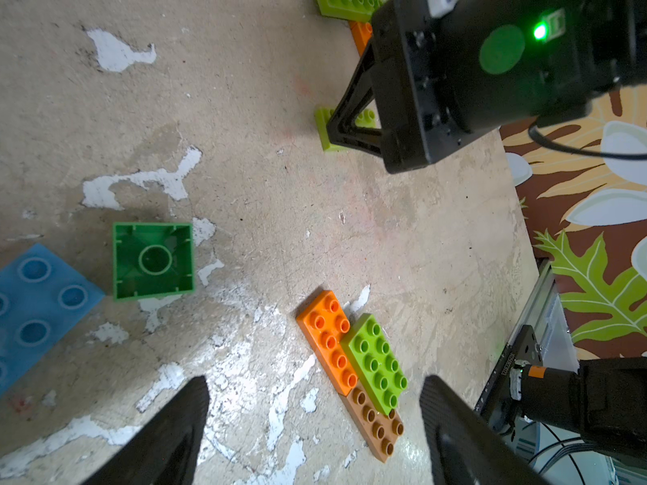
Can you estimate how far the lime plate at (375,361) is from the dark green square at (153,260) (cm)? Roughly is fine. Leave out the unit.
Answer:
16
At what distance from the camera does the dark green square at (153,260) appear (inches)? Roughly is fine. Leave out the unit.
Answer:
5
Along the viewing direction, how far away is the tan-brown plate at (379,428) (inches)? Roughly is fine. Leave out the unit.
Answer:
8
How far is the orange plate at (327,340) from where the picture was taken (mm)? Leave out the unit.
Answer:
184
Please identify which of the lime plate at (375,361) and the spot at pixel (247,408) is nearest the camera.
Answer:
spot at pixel (247,408)
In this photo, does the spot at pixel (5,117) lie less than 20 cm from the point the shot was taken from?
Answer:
yes
